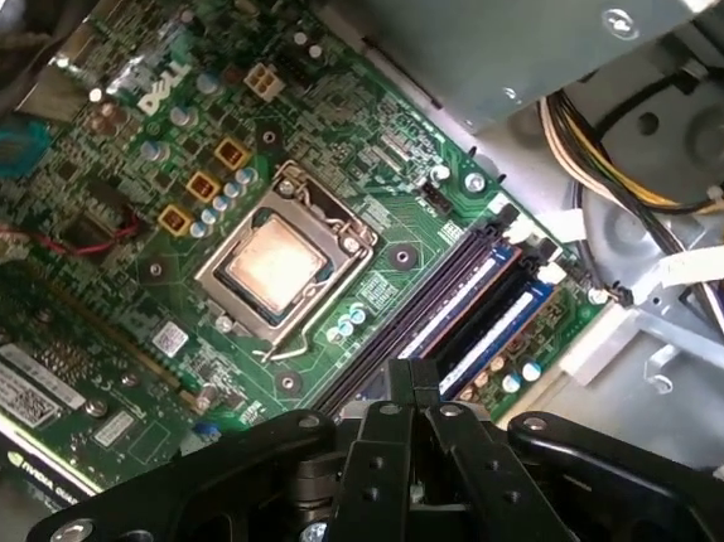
Does the processor socket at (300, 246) have a width smaller than 5 inches? Write 1 for yes and 0 for no.
1
To get the motherboard at (241, 226) to the horizontal middle of the wrist-camera image, which way does it need to be moved sideways?
Right
In the camera's frame, what displacement brings the processor socket at (300, 246) to where the motherboard at (241, 226) is? Give left/right, up/down and forward/back. In inches, please.
Left 1 inch, up 0 inches, forward 0 inches
